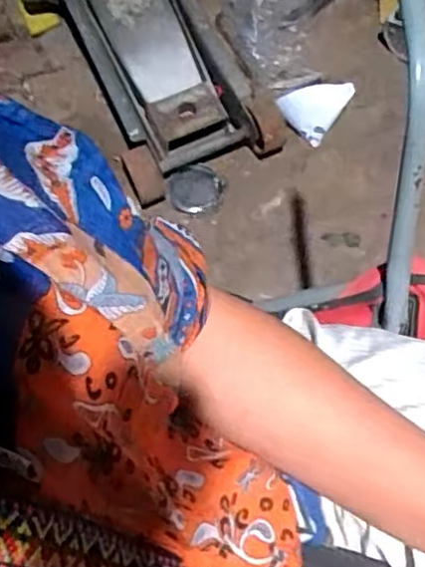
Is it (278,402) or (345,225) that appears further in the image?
(345,225)

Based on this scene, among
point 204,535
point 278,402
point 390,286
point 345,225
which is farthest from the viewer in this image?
point 345,225

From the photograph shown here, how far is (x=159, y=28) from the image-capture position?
3.439 feet

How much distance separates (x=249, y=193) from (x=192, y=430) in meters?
0.676

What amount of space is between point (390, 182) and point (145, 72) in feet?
1.436

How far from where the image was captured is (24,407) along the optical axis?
0.836 feet

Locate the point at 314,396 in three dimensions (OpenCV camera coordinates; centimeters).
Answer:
(6.0, 6.6, 39.0)

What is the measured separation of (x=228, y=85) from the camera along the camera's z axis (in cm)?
102.4

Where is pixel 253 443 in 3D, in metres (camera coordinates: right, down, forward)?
(0.024, 0.096, 0.398)

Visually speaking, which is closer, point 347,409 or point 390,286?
point 347,409

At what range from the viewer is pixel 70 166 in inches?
12.91

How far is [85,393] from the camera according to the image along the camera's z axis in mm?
290

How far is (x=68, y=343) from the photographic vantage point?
0.291 metres

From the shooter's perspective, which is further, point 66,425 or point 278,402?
point 278,402

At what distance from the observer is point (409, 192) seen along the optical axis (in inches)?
19.33

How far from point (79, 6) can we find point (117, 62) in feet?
0.427

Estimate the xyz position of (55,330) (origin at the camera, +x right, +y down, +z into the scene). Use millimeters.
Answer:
(-71, 21, 284)

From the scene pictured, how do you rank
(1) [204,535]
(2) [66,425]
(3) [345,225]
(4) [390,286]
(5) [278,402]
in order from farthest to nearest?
(3) [345,225] → (4) [390,286] → (5) [278,402] → (1) [204,535] → (2) [66,425]

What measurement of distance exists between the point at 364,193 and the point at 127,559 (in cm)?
82.4

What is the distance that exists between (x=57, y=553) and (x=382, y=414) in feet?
0.665

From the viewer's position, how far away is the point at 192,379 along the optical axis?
1.297 feet

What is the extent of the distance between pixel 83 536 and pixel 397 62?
1.059 meters

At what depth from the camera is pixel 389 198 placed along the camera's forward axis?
3.365 feet
